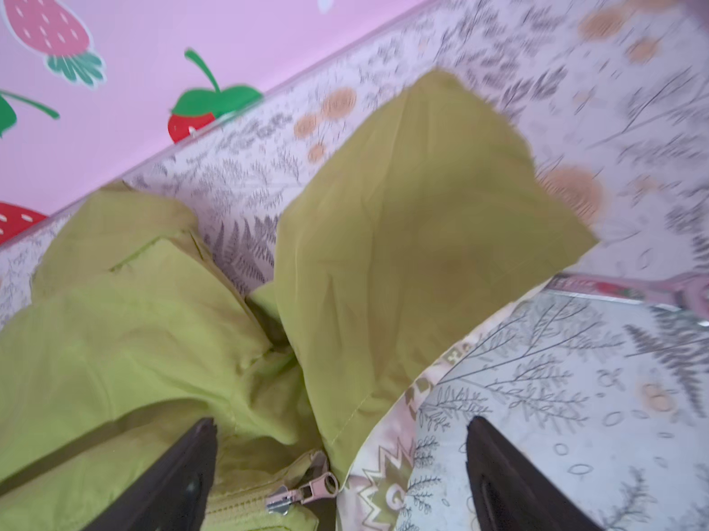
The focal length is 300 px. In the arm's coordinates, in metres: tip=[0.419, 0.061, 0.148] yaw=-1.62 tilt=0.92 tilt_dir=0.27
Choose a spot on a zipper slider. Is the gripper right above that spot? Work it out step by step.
Zipper slider: at (323, 487)
Going straight down, the gripper lands at: (395, 419)
Offset right in the image ~ -0.039 m
Offset up in the image ~ -0.030 m
Image right, in the arm's axes = (cos(yaw), sin(yaw)) = (cos(-1.62), sin(-1.62)) = (-0.049, -0.999)
Image up, in the arm's axes = (-sin(yaw), cos(yaw)) = (0.999, -0.049)
Move = offset right * image right + offset up * image up = -0.039 * (-0.049, -0.999) + (-0.030) * (0.999, -0.049) = (-0.028, 0.040) m
Goal = tip + move = (0.419, 0.061) + (-0.028, 0.040) = (0.391, 0.101) m
Distance to move = sqrt((-0.028)**2 + 0.040**2) = 0.049 m
Lined up (within 0.02 m)? 0.049 >= 0.02, so no
